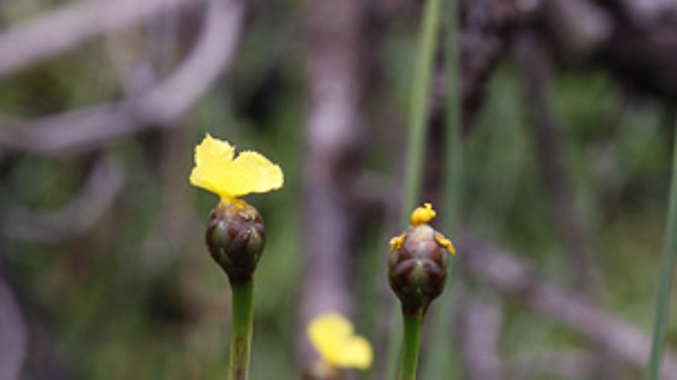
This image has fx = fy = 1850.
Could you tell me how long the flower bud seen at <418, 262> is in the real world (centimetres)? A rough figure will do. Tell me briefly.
Probably 2 cm.
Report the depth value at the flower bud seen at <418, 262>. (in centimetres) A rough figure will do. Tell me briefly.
It's 32 cm away.
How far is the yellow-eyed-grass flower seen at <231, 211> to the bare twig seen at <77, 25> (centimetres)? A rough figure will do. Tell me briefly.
Estimated: 46 cm.
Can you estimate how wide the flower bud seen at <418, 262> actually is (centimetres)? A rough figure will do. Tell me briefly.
Approximately 1 cm.
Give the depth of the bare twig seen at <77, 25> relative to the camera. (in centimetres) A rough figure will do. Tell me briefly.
Estimated at 76 cm.
